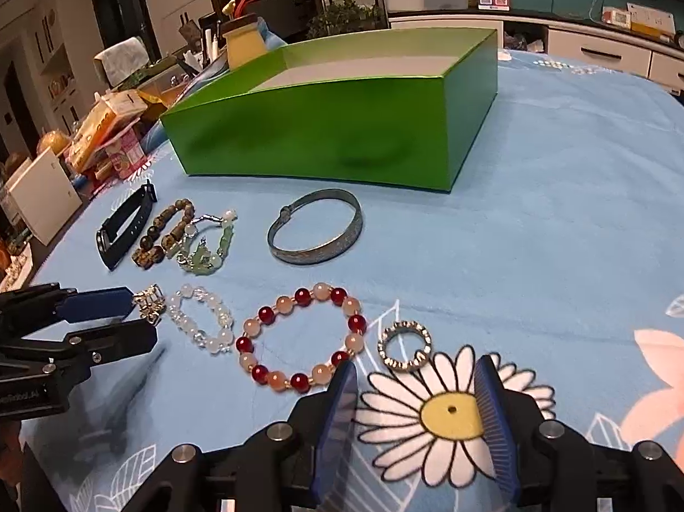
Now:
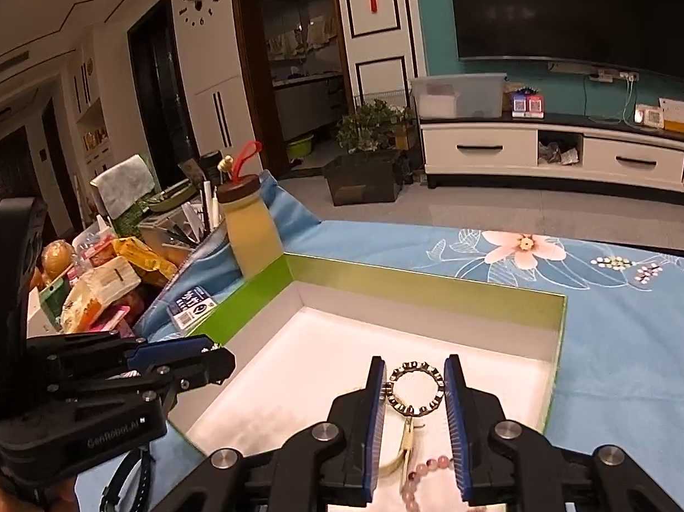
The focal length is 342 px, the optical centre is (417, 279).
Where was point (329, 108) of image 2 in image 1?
[296, 19]
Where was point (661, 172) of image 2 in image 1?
[626, 67]
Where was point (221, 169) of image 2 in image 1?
[224, 13]
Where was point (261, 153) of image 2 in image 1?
hidden
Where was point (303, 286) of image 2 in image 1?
[297, 70]
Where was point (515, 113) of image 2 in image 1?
[481, 6]
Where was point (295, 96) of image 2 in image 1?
[261, 8]
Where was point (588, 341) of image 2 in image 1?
[528, 87]
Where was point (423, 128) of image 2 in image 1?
[391, 21]
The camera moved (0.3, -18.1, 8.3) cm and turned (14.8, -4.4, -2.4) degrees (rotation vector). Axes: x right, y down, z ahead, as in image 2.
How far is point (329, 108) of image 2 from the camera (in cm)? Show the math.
Same point in image 1: (296, 19)
Lens distortion: too large to triangulate
Depth ≈ 331.5 cm
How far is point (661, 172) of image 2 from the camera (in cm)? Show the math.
Same point in image 1: (626, 67)
Lens distortion: too large to triangulate
Depth ≈ 138.6 cm
